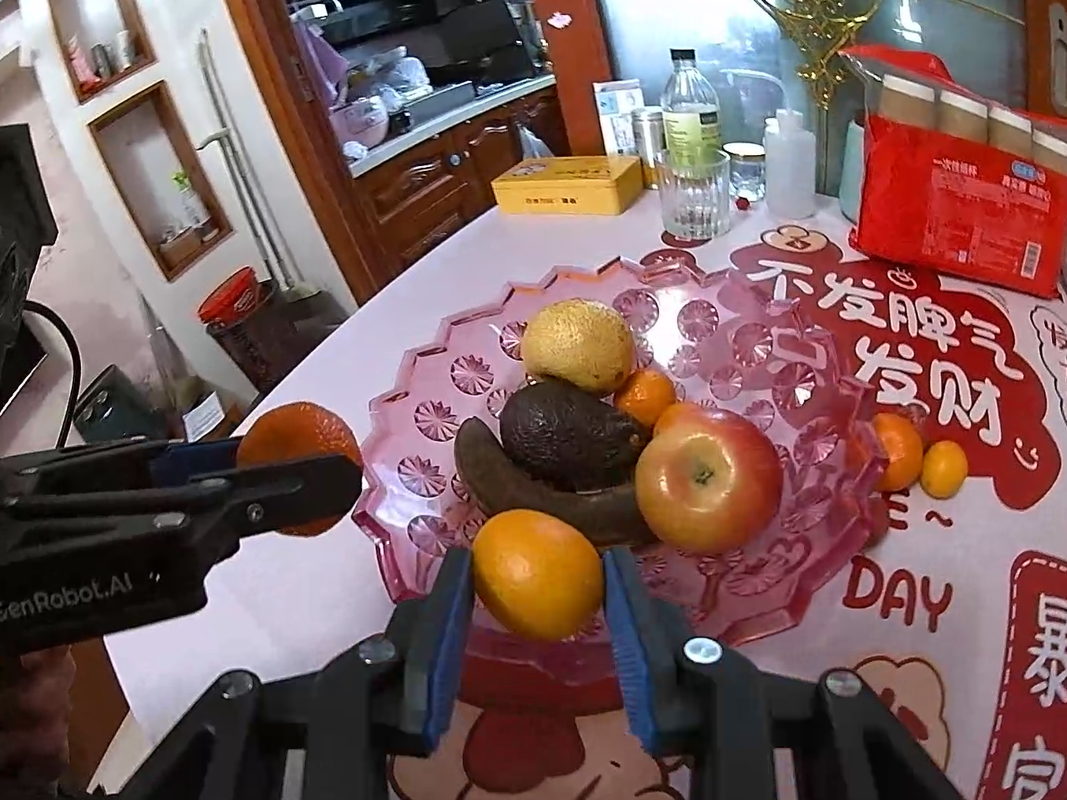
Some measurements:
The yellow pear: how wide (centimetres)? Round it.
7 cm wide.
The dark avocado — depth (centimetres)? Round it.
Looks like 26 cm.
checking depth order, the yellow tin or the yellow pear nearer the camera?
The yellow pear, by the look of it.
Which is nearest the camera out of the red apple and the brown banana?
the red apple
